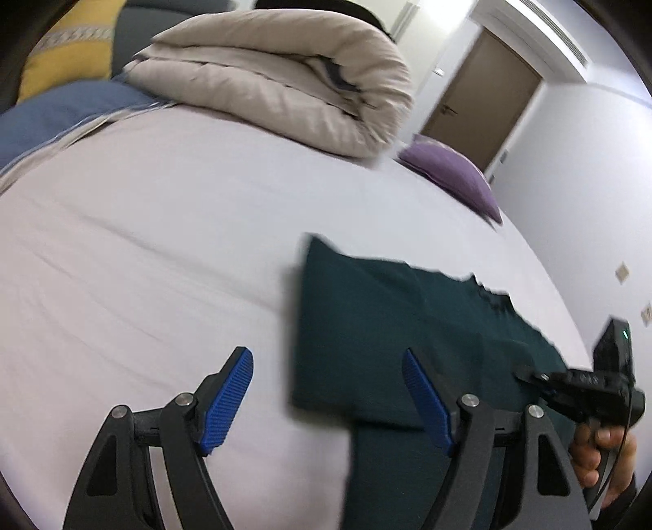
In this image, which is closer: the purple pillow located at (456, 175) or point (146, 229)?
point (146, 229)
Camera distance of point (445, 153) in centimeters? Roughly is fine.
70
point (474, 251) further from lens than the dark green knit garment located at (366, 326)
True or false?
True.
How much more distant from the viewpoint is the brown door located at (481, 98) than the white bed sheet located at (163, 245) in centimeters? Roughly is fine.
145
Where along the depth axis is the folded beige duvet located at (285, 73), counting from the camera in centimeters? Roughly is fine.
43
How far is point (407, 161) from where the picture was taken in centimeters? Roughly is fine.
71
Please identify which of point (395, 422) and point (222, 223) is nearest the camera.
point (395, 422)
